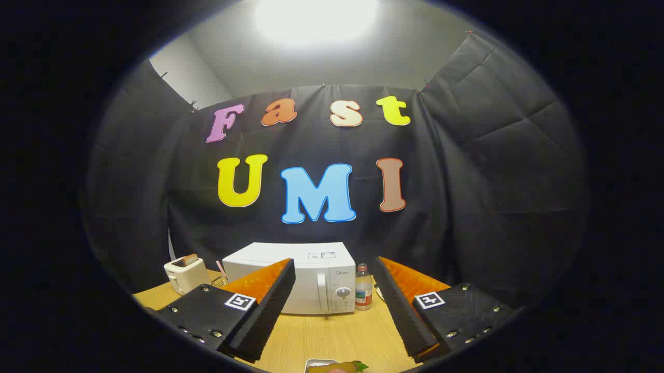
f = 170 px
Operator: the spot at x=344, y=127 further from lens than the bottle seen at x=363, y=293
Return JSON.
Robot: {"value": true}
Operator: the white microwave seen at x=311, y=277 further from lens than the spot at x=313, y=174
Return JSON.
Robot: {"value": false}
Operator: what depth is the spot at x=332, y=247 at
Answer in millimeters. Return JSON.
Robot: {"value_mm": 578}
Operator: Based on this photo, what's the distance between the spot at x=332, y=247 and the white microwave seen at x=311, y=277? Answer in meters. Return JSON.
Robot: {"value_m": 0.19}
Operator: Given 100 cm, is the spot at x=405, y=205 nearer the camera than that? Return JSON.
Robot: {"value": true}
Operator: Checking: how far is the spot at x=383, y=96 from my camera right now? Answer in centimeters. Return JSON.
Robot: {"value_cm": 92}
